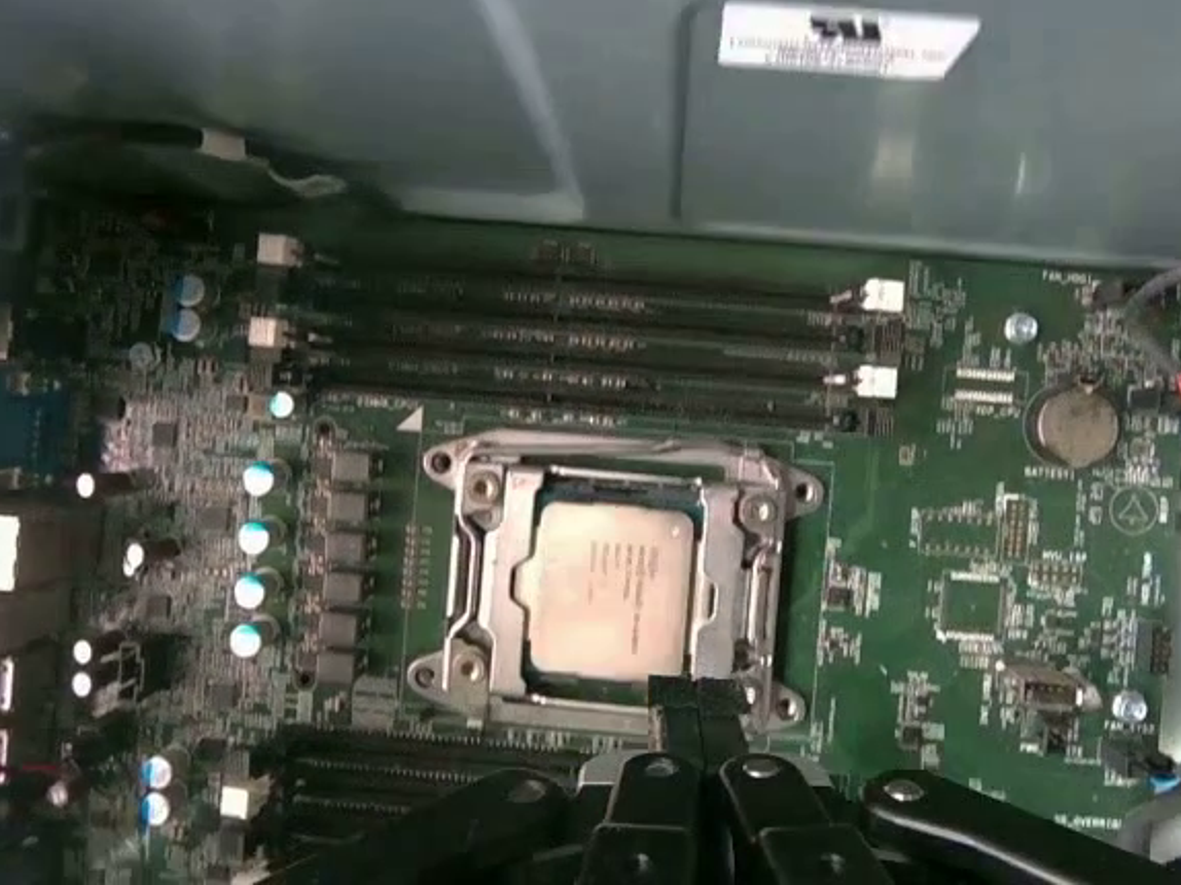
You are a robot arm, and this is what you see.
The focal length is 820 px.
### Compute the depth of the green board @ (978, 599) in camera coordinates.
about 21.1 cm

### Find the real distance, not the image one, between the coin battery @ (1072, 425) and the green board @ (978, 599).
about 5.1 cm

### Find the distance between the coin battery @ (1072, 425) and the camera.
about 20.5 cm

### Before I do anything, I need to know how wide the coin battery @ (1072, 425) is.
about 2.3 cm

